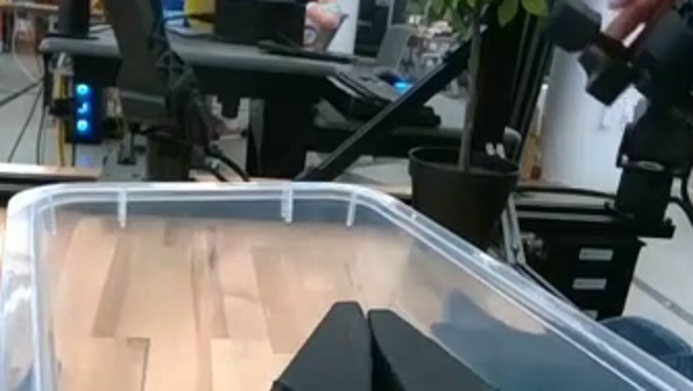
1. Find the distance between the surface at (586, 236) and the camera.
Its depth is about 0.972 metres.
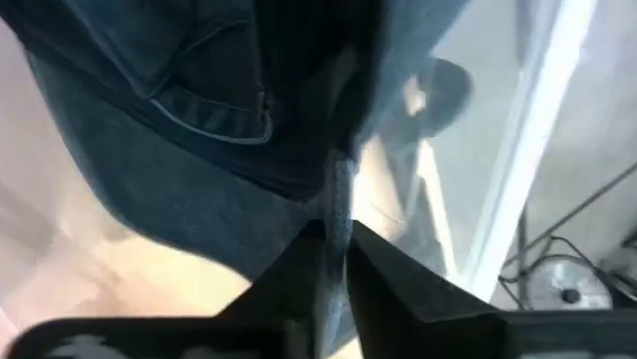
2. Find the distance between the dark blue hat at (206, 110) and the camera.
Its depth is about 0.192 metres.
